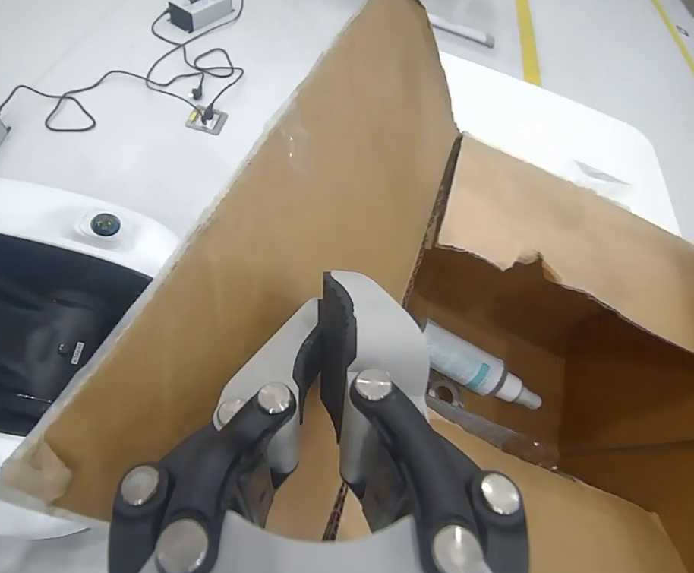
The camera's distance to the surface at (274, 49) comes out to 1.56 m.
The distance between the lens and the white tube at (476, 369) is 0.33 m.
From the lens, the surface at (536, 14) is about 2.23 m away.
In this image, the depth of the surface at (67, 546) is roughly 0.67 m.
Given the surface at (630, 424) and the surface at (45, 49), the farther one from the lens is the surface at (45, 49).
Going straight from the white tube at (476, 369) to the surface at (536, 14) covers 2.76 m.
